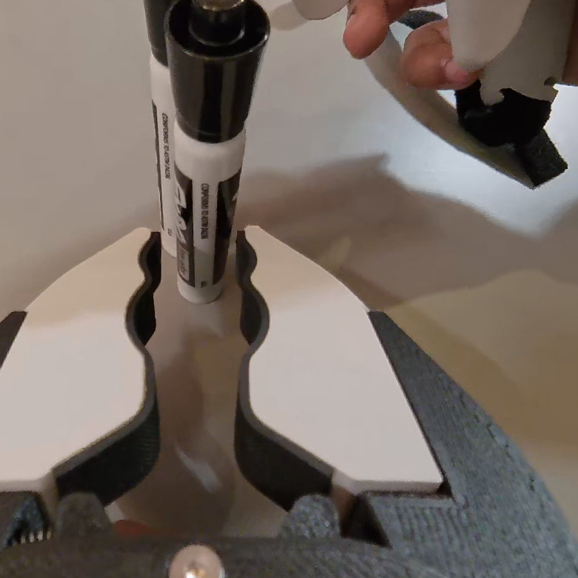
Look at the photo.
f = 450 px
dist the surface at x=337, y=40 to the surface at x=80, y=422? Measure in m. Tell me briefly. The surface at x=80, y=422 lies at a distance from the surface at x=337, y=40 of about 0.249m.
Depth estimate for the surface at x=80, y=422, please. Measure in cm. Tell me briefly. Relative to the camera, the surface at x=80, y=422 sits at a depth of 6.8cm.
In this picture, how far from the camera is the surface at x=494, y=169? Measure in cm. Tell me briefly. The camera is separated from the surface at x=494, y=169 by 23.4cm.
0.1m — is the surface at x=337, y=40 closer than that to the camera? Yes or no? no
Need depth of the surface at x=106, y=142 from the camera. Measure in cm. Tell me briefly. The camera is separated from the surface at x=106, y=142 by 19.6cm.
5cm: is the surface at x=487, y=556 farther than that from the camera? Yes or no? yes
